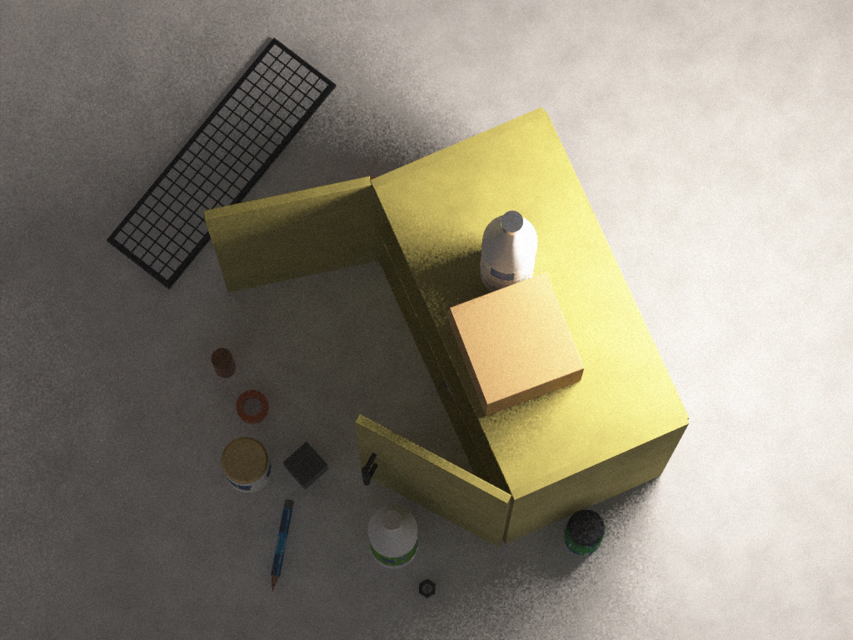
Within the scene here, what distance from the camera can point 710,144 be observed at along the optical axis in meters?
4.678

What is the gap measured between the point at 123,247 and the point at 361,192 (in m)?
0.601

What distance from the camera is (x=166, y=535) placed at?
4.549m

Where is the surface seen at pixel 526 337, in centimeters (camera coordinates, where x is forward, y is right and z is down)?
(400.2, 13.9, 2.4)

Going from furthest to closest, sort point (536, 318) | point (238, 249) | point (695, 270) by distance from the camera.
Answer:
point (695, 270), point (238, 249), point (536, 318)

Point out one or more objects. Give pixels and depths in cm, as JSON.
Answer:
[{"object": "keyboard", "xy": [221, 162], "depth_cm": 465.8}, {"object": "bottle", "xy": [507, 251], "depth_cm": 390.0}]

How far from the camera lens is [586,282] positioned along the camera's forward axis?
411.8 centimetres

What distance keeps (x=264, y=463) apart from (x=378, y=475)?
7.06 inches

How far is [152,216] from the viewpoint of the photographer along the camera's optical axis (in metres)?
4.636

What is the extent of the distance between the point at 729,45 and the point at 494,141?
0.708m

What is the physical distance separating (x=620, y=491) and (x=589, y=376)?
48.8 cm

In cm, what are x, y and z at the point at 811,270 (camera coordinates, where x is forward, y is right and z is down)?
(463.6, 62.4, -8.0)

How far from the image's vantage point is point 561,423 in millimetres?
4076

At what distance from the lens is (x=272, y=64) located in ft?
15.379

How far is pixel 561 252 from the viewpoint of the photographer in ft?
13.538

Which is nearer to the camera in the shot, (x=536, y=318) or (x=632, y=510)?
(x=536, y=318)

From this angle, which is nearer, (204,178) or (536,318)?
(536,318)

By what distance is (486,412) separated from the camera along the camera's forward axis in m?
4.049
